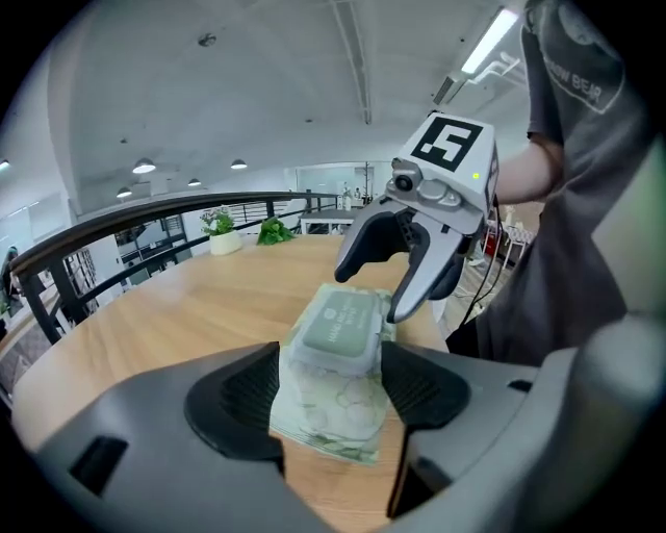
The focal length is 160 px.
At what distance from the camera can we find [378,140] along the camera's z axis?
4159 mm

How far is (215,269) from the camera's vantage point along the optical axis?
419mm

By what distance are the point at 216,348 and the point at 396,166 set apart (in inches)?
12.20

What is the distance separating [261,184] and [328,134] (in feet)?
9.303

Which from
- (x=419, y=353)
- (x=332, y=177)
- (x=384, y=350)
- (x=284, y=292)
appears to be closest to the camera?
(x=419, y=353)

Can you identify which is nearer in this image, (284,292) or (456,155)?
(456,155)

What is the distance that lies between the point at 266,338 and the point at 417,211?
24.1 centimetres

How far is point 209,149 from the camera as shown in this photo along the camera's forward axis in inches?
129.21

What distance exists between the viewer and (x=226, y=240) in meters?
0.537

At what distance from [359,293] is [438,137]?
18.3 cm

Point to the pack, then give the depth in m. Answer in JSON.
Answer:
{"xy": [338, 327], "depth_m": 0.136}

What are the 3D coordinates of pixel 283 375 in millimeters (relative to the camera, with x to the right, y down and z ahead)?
(-39, 88, 109)

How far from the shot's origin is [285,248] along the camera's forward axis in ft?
1.901

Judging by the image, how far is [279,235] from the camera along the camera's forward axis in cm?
65.6

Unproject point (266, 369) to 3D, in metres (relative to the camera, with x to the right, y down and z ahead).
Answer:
(-0.032, 0.051, 0.066)

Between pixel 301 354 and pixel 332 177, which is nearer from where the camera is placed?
pixel 301 354

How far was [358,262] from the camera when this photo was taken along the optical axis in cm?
18.5

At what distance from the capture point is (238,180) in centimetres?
478.8
